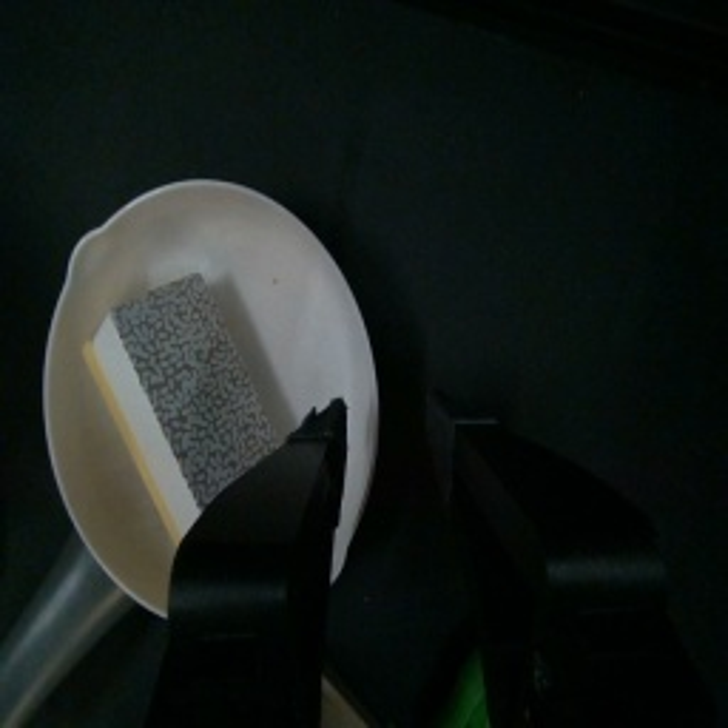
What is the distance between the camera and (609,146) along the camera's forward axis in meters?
0.168

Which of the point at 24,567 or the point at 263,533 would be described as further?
the point at 24,567

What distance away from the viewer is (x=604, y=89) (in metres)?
0.168

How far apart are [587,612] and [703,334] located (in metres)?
0.141

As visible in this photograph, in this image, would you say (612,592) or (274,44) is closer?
(612,592)

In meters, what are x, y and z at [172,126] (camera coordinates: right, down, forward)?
(-0.077, -0.070, 0.176)

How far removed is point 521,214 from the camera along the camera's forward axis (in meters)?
0.171

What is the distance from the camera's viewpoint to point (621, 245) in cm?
17.0

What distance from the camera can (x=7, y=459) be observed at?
0.184 meters

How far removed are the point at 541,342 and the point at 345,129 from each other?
0.098m

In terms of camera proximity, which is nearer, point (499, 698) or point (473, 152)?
point (499, 698)

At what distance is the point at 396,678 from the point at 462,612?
1.32 inches

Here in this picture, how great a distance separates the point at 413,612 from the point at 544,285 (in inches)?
4.32

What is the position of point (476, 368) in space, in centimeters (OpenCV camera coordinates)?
(4.3, 0.2, 17.4)

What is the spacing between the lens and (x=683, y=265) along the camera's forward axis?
169 mm

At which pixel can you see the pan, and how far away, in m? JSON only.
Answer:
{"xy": [305, 314], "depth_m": 0.168}

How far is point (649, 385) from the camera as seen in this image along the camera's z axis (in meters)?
0.171

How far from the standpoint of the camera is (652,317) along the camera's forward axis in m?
0.170
